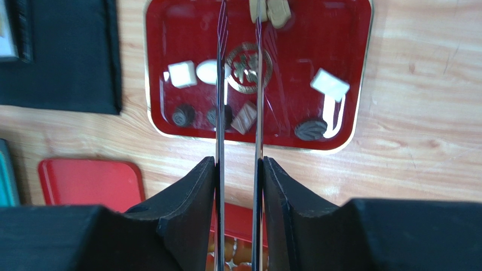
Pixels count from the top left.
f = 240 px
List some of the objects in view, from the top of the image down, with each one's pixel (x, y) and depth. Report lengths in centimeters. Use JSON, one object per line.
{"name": "red tray", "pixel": [332, 36], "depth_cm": 25.0}
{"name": "black cloth", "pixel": [75, 66], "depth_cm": 32.3}
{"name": "white oval object", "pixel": [206, 71], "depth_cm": 28.1}
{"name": "white block", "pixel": [182, 75], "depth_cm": 29.1}
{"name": "white block", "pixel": [324, 82], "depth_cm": 26.0}
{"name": "black round object", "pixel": [183, 116], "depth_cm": 30.4}
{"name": "beige block", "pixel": [246, 117], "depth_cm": 28.1}
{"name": "black round object", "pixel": [312, 130], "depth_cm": 26.9}
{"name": "red plastic lid", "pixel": [118, 186], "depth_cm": 36.8}
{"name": "red tray", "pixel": [238, 225], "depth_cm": 29.1}

